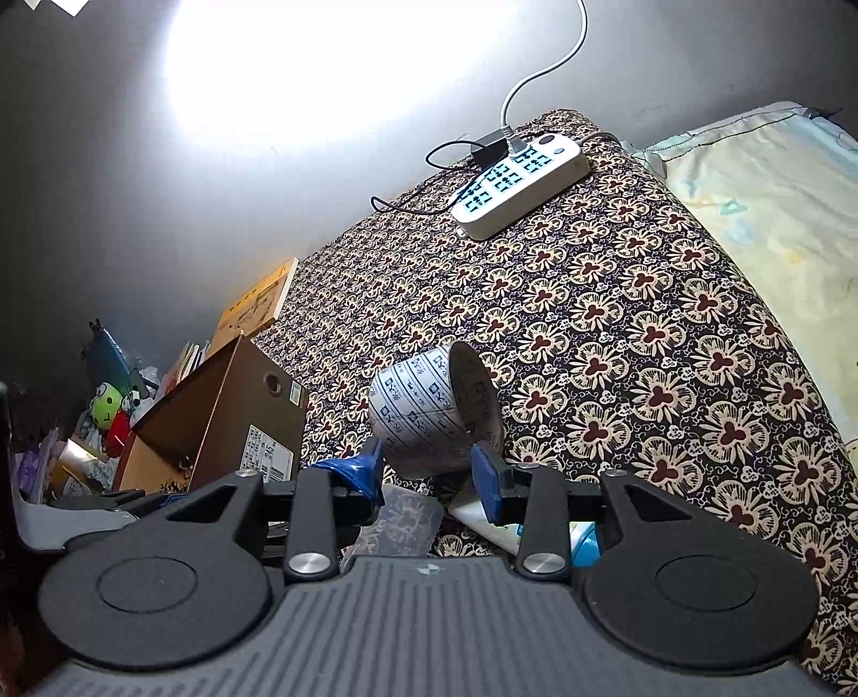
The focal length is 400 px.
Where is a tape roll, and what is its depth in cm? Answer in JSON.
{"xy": [433, 402], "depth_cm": 22.7}
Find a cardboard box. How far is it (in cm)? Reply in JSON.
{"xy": [236, 412], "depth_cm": 34.0}
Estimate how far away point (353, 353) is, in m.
0.449
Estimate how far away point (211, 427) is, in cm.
30.5
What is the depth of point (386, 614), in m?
0.046
